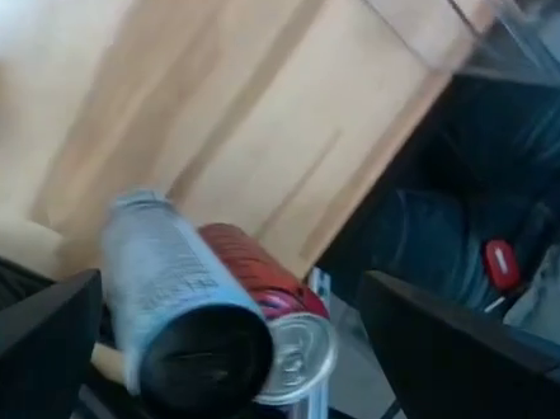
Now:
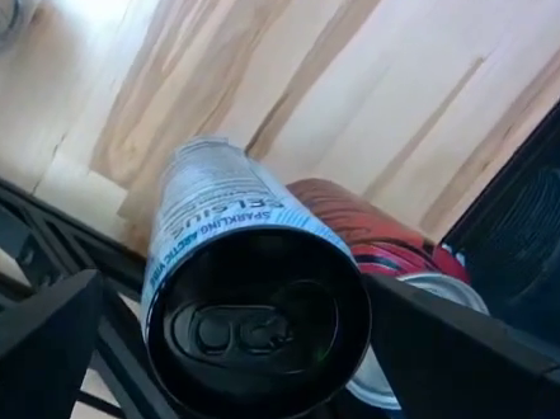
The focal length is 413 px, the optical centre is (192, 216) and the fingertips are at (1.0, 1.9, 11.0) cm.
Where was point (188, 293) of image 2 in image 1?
[162, 350]
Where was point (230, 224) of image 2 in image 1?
[188, 303]
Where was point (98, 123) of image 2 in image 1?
[37, 177]
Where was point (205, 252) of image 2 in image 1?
[172, 324]
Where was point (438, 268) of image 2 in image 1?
[307, 309]
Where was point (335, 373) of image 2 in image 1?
[248, 393]
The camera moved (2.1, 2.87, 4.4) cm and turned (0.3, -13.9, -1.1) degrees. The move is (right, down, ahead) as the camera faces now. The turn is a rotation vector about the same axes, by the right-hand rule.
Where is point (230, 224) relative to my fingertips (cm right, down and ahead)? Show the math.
Match in image 1: (188, 303)
Lens distortion: small
Without the rotation = (188, 303) rotated by (-0.3, 13.9, 1.1) degrees = (288, 309)
Shift in y = 309 - 224 = 85 px
Pixels from centre = 309 - 216 = 93 px
Depth = (focal length * move down - pixels from centre * move ahead) / shift = (413 * 2.87 - 93 * 4.4) / 85 = (1185.31 - 409.2) / 85 = 776.11 / 85 = 9.1 cm
Right of the camera = (x - centre x) * depth / focal length = (230 - 192) * 9.1 / 413 = 0.8 cm
Down from the camera = (y - centre y) * depth / focal length = (224 - 216) * 9.1 / 413 = 0.2 cm
From the fingertips = (right, down, depth) - fingertips = (0.8, 0.2, 9.1) - (1.0, 1.9, 11.0) = (-0.2, -1.7, -1.9) cm
Between the fingers? no
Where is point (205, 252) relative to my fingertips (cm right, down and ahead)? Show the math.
Match in image 1: (172, 324)
Lens distortion: small
Without the rotation = (172, 324) rotated by (-0.3, 13.9, 1.1) degrees = (271, 329)
Shift in y = 329 - 252 = 77 px
Pixels from centre = 329 - 216 = 113 px
Depth = (focal length * move down - pixels from centre * move ahead) / shift = (413 * 2.87 - 113 * 4.4) / 77 = (1185.31 - 497.2) / 77 = 688.11 / 77 = 8.9 cm
Right of the camera = (x - centre x) * depth / focal length = (205 - 192) * 8.9 / 413 = 0.3 cm
Down from the camera = (y - centre y) * depth / focal length = (252 - 216) * 8.9 / 413 = 0.8 cm
From the fingertips = (right, down, depth) - fingertips = (0.3, 0.8, 8.9) - (1.0, 1.9, 11.0) = (-0.7, -1.1, -2.1) cm
Between the fingers? maybe
